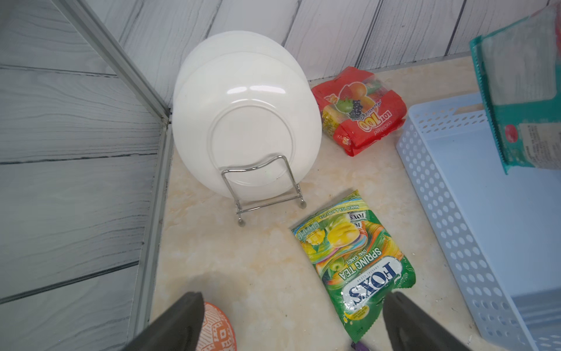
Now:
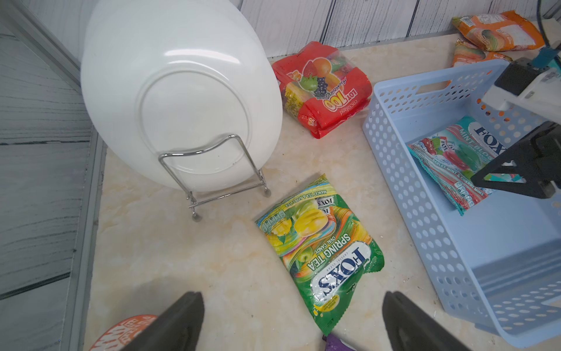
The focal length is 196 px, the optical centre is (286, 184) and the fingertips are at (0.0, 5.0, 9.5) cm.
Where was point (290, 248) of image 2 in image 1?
[323, 257]
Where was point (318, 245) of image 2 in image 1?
[350, 256]
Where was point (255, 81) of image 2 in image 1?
[300, 110]
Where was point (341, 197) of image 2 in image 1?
[373, 212]
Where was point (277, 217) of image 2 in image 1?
[312, 227]
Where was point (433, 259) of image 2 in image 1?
[468, 281]
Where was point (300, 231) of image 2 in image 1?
[333, 242]
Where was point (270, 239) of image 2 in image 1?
[304, 247]
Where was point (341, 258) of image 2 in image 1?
[371, 270]
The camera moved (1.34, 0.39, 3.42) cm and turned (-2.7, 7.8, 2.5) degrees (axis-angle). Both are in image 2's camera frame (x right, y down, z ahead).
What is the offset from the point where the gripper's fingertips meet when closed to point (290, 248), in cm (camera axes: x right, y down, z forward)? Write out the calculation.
Match in image 1: (323, 257)
Lens distortion: small
Without the rotation = (323, 257) rotated by (2.7, -7.8, -2.5) degrees = (298, 244)
Shift in x = 298 - 290 = 8 px, too small to triangulate
Estimated depth: about 27.5 cm
Right of the camera: about 0.6 cm
Down from the camera: about 8.4 cm
From the fingertips = (right, down, depth) - fingertips = (0.6, 8.4, 27.5) - (0.0, 5.0, 9.5) = (0.6, 3.4, 18.0) cm
Would the fingertips close on that exact spot? no
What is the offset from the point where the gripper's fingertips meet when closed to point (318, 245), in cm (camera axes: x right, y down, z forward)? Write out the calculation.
Match in image 1: (350, 256)
Lens distortion: small
Without the rotation = (350, 256) rotated by (2.7, -7.8, -2.5) degrees = (324, 241)
Shift in x = 324 - 318 = 6 px, too small to triangulate
Estimated depth: about 27.5 cm
Right of the camera: about 4.5 cm
Down from the camera: about 8.0 cm
From the fingertips = (right, down, depth) - fingertips = (4.5, 8.0, 27.5) - (0.0, 5.0, 9.5) = (4.5, 3.0, 18.0) cm
Would the fingertips close on that exact spot? no
